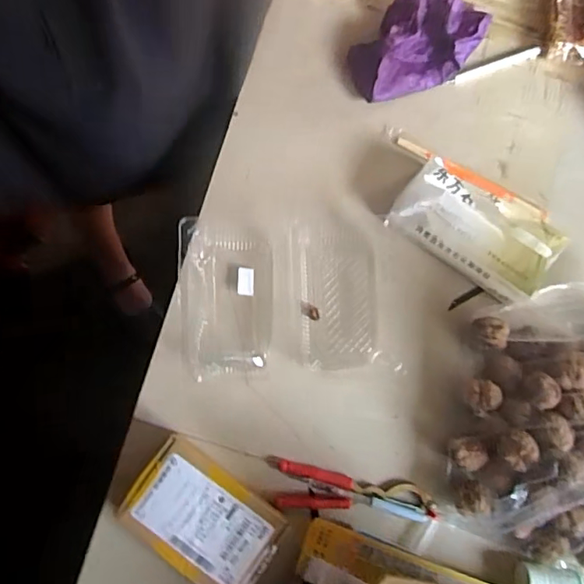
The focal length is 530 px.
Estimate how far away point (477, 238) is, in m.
0.573
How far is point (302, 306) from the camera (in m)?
0.570
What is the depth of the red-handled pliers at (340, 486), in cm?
57.1
